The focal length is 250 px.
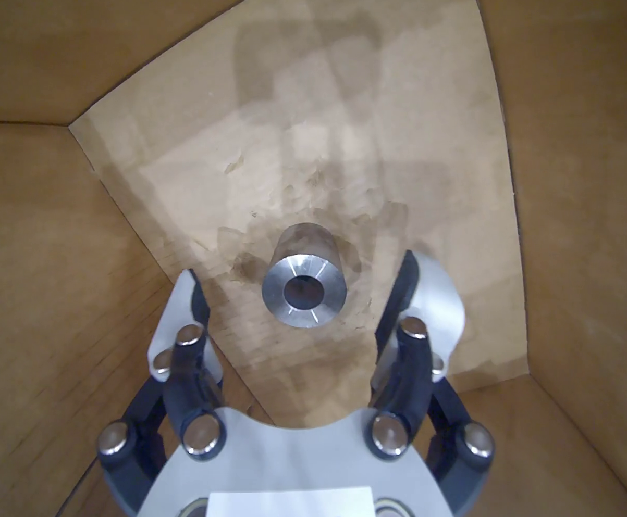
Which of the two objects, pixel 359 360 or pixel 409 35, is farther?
pixel 359 360

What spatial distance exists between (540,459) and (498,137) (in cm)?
21.2

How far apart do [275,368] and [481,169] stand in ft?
0.68

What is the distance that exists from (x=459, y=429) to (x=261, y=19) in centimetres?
19.7

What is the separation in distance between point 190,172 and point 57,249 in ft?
0.26

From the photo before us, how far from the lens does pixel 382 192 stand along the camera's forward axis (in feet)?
0.52

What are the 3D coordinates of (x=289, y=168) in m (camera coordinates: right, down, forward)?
(-0.017, -0.053, 0.153)

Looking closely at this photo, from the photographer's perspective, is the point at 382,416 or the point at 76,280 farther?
the point at 76,280

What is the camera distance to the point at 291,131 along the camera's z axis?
145 millimetres

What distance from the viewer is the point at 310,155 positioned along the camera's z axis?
0.492 feet

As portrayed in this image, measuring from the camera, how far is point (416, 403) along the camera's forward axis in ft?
0.22

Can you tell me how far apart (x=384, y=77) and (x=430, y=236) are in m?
0.10

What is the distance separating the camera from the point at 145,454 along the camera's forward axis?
7.0 cm

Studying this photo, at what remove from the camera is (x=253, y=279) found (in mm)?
181

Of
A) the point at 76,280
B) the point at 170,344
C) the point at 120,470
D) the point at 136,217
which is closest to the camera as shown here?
the point at 120,470

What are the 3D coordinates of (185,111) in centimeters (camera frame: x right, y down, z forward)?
(-7.7, -8.6, 14.1)

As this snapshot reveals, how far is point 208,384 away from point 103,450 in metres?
0.03

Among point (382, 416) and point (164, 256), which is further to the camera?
point (164, 256)

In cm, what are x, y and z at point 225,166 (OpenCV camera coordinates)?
(-5.7, -5.5, 15.3)

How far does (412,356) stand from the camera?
76 mm

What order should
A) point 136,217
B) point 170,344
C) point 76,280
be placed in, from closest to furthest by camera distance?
point 170,344
point 76,280
point 136,217

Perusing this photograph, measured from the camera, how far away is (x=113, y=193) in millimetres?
160

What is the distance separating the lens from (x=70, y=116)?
5.42 inches
